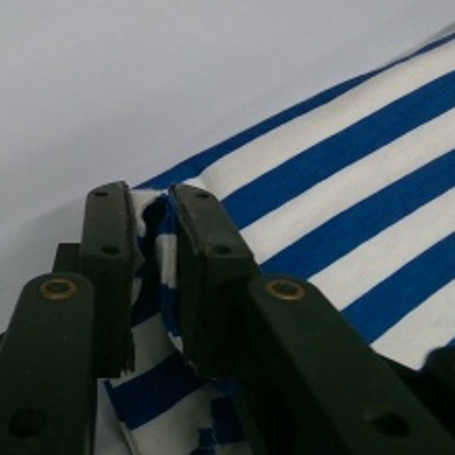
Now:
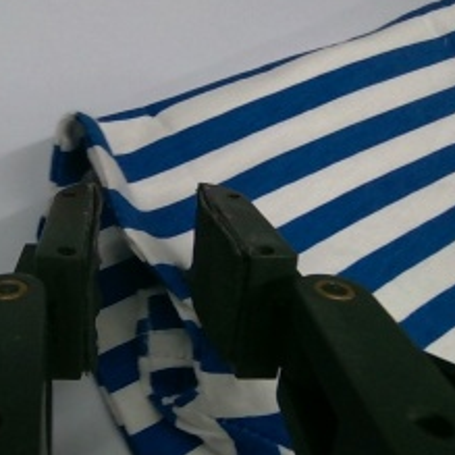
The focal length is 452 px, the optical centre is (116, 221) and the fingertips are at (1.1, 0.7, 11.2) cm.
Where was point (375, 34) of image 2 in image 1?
out of view
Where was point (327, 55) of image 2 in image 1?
[400, 73]
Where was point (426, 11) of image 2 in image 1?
out of view
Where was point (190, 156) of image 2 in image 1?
[242, 224]
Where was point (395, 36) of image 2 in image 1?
out of view
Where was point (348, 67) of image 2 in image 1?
[428, 86]
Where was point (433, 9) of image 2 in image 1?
out of view
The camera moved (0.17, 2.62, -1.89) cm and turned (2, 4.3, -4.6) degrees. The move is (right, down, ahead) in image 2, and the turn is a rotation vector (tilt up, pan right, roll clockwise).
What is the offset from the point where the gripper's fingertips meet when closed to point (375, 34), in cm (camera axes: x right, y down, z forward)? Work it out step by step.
Match in image 1: out of view, so can't triangulate
Depth ~ 16.1 cm
Right of the camera ~ 9.3 cm
Down from the camera ~ -6.8 cm
From the fingertips = (right, down, depth) - fingertips = (9.3, -6.8, 16.1) - (1.1, 0.7, 11.2) = (8.2, -7.5, 4.9) cm
Would closing now pinch that exact spot? no
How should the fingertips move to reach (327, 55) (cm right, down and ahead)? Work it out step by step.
Match in image 1: (400, 73)
Lens distortion: small
With the camera's turn undone = (400, 73) rotated by (-2, -4.3, 4.6) degrees = (362, 117)
Disparity in y = 117 - 55 = 62 px
Pixels from centre = 117 - 221 = -104 px
Depth = (focal length * move down - pixels from centre * move ahead) / disparity = (452 * 2.62 - (-104) * (-1.89)) / 62 = (1184.24 - 196.56) / 62 = 987.68 / 62 = 15.9 cm
Right of the camera = (x - centre x) * depth / focal length = (327 - 116) * 15.9 / 452 = 7.4 cm
Down from the camera = (y - centre y) * depth / focal length = (55 - 221) * 15.9 / 452 = -5.8 cm
From the fingertips = (right, down, depth) - fingertips = (7.4, -5.8, 15.9) - (1.1, 0.7, 11.2) = (6.3, -6.5, 4.7) cm
Would closing now pinch that exact spot? no
